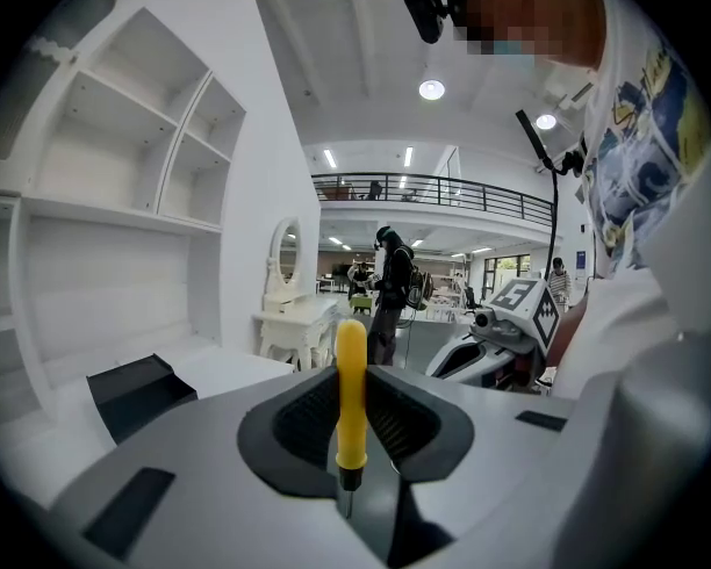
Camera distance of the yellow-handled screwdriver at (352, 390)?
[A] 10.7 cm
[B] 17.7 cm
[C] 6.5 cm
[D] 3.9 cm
[A] 10.7 cm
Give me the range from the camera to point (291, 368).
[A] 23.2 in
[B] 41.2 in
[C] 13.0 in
[A] 23.2 in
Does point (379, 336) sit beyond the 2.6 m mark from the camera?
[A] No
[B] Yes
[A] No
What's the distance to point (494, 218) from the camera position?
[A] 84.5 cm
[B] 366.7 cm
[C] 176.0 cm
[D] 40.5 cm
[B] 366.7 cm
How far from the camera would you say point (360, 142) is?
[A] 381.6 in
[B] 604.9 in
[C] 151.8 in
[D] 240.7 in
[C] 151.8 in
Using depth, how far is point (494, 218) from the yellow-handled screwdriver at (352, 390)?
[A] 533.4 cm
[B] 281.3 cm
[A] 533.4 cm
